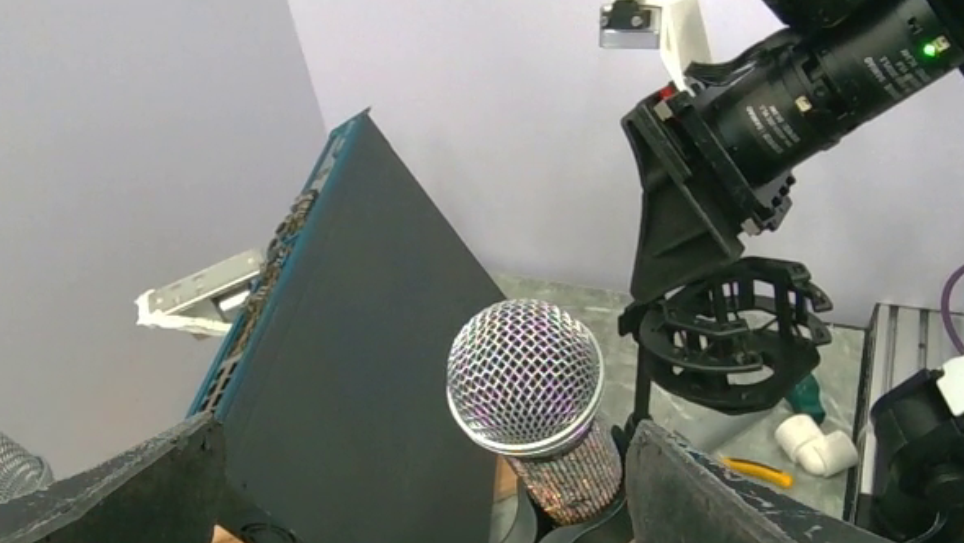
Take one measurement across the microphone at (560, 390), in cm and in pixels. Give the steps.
Real size ≈ 4.6 cm
Opposite edges: (497, 454), (600, 351)
Size in pixels = √((600 - 497)² + (454 - 351)²) = 146 px
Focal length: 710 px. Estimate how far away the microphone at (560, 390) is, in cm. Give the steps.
Distance = focal length × real size / size in pixels = 710 × 4.6 / 146 = 22.4 cm
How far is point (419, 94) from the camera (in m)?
0.877
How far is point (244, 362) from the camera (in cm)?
44.8
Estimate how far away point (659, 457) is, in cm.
12.6
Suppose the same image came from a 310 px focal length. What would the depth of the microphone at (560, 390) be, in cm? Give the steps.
Distance = focal length × real size / size in pixels = 310 × 4.6 / 146 = 9.8 cm
